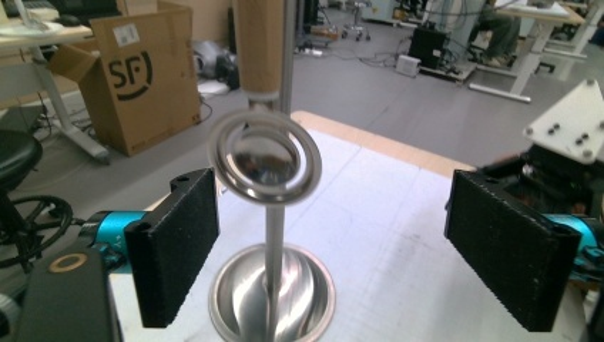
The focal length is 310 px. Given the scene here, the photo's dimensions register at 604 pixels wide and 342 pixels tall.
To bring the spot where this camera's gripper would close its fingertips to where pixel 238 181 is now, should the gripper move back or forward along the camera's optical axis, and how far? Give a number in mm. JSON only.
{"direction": "forward", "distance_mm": 99}

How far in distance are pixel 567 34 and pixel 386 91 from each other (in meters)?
2.935

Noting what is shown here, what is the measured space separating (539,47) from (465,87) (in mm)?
586

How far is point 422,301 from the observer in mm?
376

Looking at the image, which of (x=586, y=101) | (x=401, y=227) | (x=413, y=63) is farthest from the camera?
(x=413, y=63)

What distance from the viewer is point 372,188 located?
0.544 m

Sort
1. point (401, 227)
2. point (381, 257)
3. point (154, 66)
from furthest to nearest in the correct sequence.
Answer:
point (154, 66) > point (401, 227) > point (381, 257)

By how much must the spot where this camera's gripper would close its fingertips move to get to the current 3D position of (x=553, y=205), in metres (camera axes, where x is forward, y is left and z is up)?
(0.173, -0.225, -0.025)

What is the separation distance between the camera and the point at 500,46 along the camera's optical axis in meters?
3.387

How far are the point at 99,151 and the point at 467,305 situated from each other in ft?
5.461

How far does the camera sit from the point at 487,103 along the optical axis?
8.311ft

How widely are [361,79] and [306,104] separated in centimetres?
77.4

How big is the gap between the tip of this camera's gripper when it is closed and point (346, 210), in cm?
39.0

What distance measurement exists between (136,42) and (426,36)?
95.29 inches

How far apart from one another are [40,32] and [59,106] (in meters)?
0.566

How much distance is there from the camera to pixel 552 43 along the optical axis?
3.665m

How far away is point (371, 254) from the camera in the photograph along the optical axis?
0.428 m

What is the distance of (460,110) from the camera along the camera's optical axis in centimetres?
238.3

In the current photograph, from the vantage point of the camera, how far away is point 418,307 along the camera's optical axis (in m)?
0.369

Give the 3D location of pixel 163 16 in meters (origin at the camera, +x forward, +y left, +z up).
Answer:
(1.462, 0.663, 0.737)

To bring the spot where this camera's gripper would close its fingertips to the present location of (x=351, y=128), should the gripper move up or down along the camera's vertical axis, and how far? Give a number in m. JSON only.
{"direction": "up", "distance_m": 0.107}

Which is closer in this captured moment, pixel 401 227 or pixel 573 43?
pixel 401 227

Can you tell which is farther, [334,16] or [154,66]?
[334,16]

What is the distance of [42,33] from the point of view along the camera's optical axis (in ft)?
3.668

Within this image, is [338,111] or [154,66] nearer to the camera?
[154,66]

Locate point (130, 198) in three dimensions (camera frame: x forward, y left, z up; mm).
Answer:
(1349, 754, -122)

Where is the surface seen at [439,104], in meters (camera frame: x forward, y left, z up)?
(2.437, -1.084, 0.524)
